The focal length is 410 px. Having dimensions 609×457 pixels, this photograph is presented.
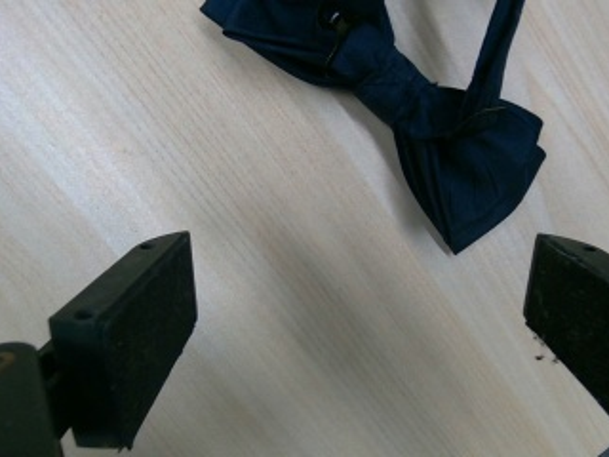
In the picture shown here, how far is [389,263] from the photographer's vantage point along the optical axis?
0.15 meters

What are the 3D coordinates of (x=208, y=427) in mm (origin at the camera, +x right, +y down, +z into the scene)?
(-35, 74, 154)

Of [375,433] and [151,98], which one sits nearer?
[151,98]

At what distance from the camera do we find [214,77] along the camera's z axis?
0.14 meters

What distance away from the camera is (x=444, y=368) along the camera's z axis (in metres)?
0.16

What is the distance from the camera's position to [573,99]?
149mm

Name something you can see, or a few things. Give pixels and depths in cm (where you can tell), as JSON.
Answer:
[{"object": "dark navy bow tie", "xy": [417, 105]}, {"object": "tight central knot", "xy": [379, 73], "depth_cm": 12.7}, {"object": "thin strap", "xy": [497, 44], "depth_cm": 11.6}]

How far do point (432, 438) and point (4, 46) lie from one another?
0.667ft

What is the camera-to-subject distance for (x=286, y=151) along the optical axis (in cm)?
14.3

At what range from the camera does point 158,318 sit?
0.08 m

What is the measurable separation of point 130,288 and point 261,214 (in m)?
0.08

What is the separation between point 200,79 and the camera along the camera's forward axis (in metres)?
0.14

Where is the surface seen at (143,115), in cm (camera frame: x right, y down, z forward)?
(-5.2, -3.7, 13.7)

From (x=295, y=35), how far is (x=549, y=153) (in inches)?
4.02

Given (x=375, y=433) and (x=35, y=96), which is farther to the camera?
(x=375, y=433)

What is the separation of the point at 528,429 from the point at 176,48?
197 millimetres

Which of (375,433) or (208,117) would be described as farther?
(375,433)

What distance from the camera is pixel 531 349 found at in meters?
0.16
